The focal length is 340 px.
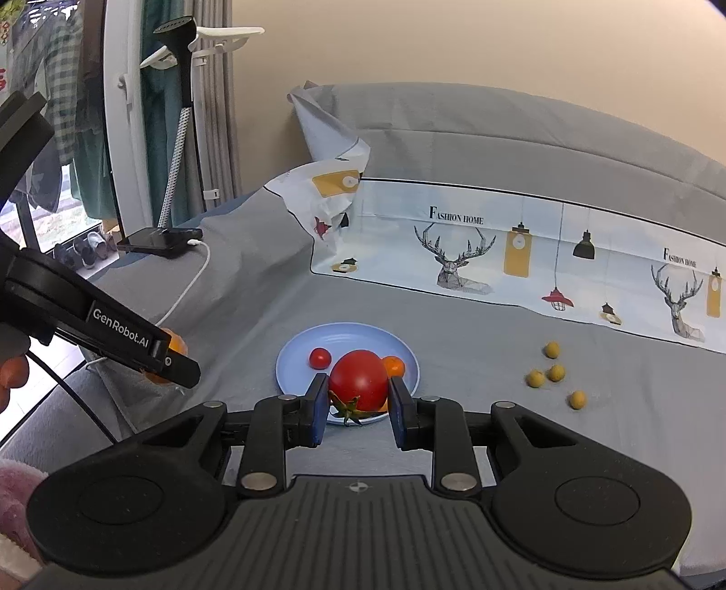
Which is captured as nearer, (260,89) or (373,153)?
(373,153)

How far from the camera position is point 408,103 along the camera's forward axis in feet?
2.274

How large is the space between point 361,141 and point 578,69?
627 mm

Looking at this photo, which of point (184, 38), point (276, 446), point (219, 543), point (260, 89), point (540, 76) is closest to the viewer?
point (219, 543)

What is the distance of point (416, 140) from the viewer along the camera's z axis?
28.10 inches

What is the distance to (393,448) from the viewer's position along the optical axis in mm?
373

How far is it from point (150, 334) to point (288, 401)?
3.33 inches

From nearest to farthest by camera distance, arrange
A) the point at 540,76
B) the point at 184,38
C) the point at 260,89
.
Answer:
the point at 184,38, the point at 540,76, the point at 260,89

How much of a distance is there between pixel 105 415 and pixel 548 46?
1.162 metres

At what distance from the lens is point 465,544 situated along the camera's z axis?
4.1 cm

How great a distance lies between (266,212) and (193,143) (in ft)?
1.514

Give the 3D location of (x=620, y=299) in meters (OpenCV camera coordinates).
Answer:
(0.604, -0.010, 0.620)

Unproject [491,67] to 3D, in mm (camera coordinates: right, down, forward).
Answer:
(339, -613, 677)

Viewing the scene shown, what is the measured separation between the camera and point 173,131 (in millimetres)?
772

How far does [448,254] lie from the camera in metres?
0.772

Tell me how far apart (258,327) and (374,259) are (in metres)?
0.336

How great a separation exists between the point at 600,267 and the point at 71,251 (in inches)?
115.05

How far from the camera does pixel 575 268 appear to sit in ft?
2.203

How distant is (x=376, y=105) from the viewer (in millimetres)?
717

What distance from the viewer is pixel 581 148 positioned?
58.8cm

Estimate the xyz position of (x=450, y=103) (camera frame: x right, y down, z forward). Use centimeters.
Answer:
(20.6, -45.8, 66.3)

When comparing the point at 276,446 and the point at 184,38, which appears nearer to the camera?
the point at 276,446
